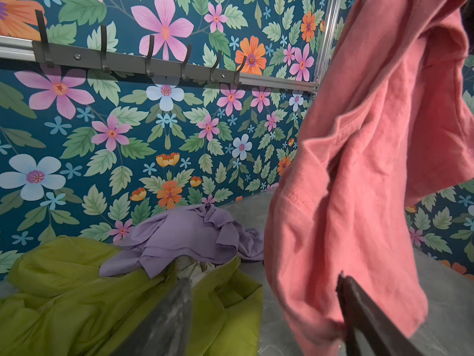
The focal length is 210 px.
<question>Up or down, going by the wrist camera, to point the end effector at the salmon-pink cloth at column 394, row 141?
[1] up
[2] down</question>
<answer>[1] up</answer>
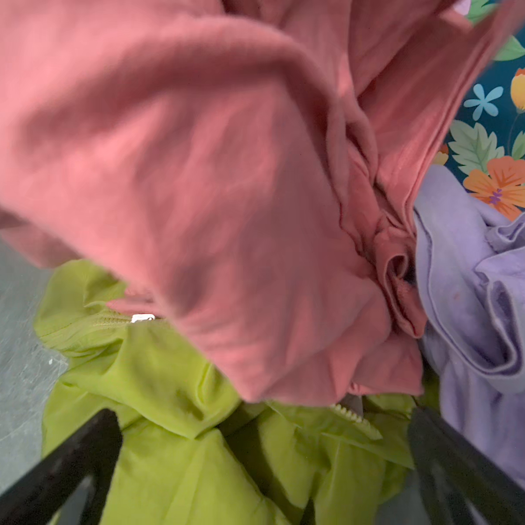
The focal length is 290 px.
<question>Up or down, going by the wrist camera, to point the end effector at the cloth at column 221, row 460?
[1] down
[2] up</question>
<answer>[1] down</answer>
